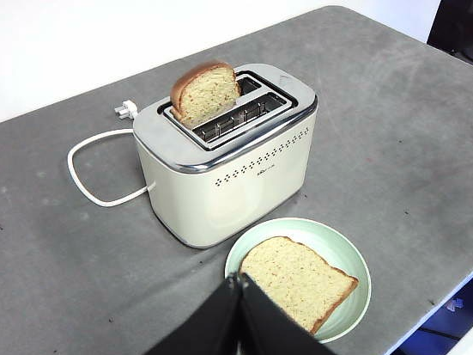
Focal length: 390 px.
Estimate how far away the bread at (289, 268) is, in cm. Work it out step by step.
Actual size ≈ 13.7 cm
Edge pixels: (261, 243), (334, 308)
Apparent size = √((334 - 261)² + (308 - 243)²) = 98 px
Depth = focal length × actual size / apparent size = 390 × 13.7 / 98 = 54.5 cm
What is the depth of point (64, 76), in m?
0.831
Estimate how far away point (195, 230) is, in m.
0.548
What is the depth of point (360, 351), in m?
0.491
